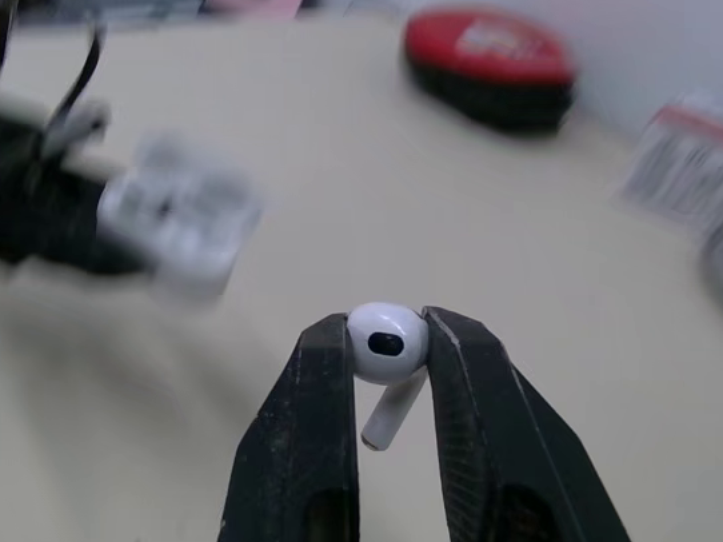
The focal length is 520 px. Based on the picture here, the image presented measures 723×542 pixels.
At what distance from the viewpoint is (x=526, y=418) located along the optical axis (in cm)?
6.7

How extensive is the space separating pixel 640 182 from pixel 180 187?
1.499 feet

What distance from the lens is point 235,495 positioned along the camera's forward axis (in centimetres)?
6.0

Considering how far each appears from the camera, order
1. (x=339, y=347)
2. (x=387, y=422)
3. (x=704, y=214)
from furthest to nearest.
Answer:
(x=704, y=214) → (x=387, y=422) → (x=339, y=347)

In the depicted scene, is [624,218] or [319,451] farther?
[624,218]

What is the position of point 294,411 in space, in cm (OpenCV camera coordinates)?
(-0.9, 1.9, 6.9)

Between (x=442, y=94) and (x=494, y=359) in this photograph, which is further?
(x=442, y=94)

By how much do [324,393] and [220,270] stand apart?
0.428 ft

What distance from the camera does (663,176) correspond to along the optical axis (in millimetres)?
485

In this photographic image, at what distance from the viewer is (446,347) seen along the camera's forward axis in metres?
0.085

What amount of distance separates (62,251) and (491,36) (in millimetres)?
600

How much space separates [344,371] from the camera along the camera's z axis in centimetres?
7.5

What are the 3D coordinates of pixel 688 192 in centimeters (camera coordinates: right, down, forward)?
(29.7, -7.1, 47.4)

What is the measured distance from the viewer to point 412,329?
9.6 cm

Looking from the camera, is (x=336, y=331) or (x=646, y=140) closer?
(x=336, y=331)

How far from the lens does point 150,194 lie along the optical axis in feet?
0.630

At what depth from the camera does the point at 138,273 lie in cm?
20.0

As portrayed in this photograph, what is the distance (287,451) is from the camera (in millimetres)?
64

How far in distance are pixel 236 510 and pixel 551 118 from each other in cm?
58.6

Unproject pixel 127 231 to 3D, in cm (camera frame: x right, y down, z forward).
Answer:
(-8.8, -1.5, 19.1)

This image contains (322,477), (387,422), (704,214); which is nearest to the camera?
(322,477)
